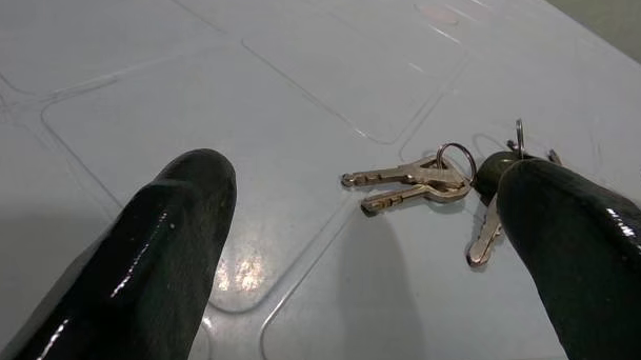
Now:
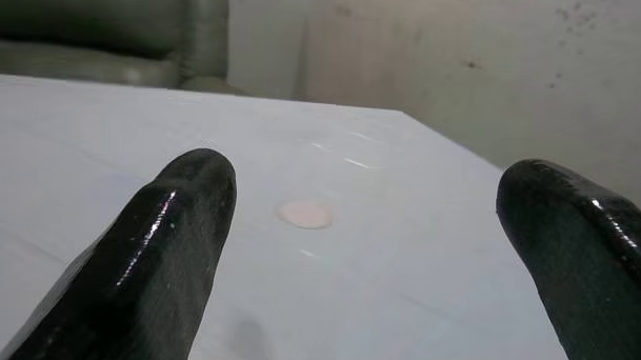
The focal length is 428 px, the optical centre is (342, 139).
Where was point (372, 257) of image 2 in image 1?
[485, 52]
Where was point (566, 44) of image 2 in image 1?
out of view
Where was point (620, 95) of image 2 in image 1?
out of view
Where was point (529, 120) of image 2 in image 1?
out of view
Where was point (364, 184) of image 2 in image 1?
[481, 16]
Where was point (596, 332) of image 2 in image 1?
on the gripper
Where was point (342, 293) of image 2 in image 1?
[461, 59]
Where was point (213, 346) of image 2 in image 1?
[373, 50]
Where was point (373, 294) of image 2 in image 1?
[485, 67]
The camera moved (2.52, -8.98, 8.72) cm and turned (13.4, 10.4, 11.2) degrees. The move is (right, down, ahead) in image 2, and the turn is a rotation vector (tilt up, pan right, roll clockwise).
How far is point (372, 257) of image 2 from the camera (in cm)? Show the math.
Same point in image 1: (485, 52)
Lens distortion: small
With the camera's turn undone = (485, 52) rotated by (-13.4, -10.4, -11.2) degrees = (392, 137)
Parallax in y = 137 - 257 = -120 px
Pixels from centre = 137 - 139 = -2 px
Depth = (focal length · move down - pixels from centre · move ahead) / parallax = (428 · (-8.98) - (-2) · 8.72) / (-120) = (-3843.44 - (-17.44)) / (-120) = -3826 / (-120) = 31.9 cm
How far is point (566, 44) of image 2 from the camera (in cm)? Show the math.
Same point in image 1: out of view, so can't triangulate
Depth ≈ 83.8 cm
